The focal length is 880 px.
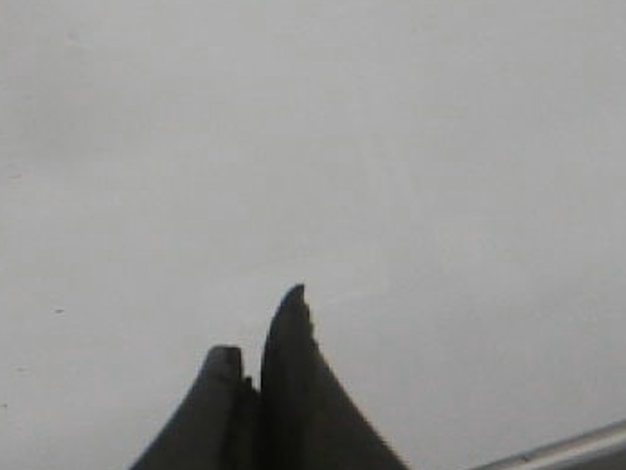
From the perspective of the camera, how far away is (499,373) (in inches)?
17.46

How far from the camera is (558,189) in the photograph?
0.41m

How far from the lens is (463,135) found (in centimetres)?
37.7

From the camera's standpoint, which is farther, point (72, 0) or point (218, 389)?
point (72, 0)

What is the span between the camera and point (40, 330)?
0.36 m

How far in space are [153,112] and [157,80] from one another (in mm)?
13

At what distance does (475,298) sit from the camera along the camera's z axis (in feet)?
1.37

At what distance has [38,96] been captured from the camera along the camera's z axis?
0.32 m

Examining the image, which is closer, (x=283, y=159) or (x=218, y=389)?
(x=218, y=389)

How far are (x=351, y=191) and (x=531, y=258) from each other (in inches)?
3.97

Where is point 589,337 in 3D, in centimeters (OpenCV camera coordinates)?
(13.7, 5.1, 45.0)

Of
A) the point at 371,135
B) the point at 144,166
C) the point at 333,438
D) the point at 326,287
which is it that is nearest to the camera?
the point at 333,438

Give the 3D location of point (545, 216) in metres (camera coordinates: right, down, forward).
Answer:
(0.106, -0.008, 0.411)

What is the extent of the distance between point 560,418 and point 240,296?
7.63 inches

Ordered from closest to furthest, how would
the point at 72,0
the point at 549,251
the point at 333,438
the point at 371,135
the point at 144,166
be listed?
the point at 333,438 → the point at 72,0 → the point at 144,166 → the point at 371,135 → the point at 549,251

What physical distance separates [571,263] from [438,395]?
0.294 feet

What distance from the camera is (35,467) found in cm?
38.7

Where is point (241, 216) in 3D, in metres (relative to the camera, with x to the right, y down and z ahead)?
(-0.029, -0.007, 0.363)

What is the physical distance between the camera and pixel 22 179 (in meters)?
0.33

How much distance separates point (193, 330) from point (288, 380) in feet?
0.91

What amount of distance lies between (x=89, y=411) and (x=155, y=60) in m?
0.16

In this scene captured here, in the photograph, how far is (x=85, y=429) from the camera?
0.39 meters

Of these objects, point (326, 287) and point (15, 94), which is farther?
point (326, 287)
